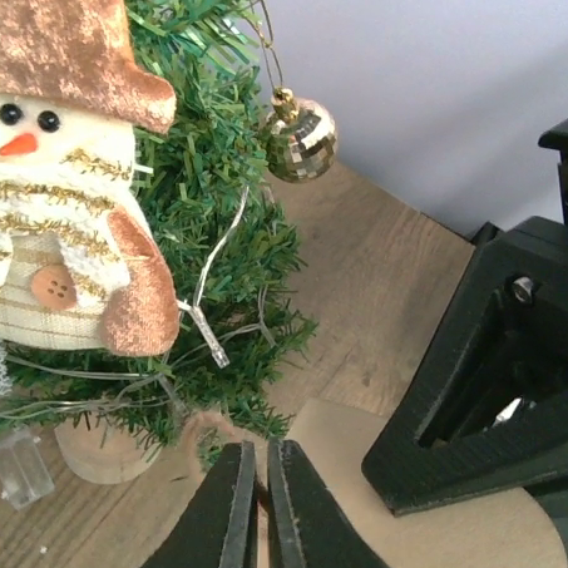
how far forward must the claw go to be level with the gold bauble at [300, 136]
approximately 160 millimeters
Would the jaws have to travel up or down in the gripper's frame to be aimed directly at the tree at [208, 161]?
up
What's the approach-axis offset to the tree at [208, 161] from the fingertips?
approximately 128 millimeters
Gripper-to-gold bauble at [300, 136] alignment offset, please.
right 18 millimeters; up 41 millimeters
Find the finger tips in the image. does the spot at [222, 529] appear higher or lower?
lower
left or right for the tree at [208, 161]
left
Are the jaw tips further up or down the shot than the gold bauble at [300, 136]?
down
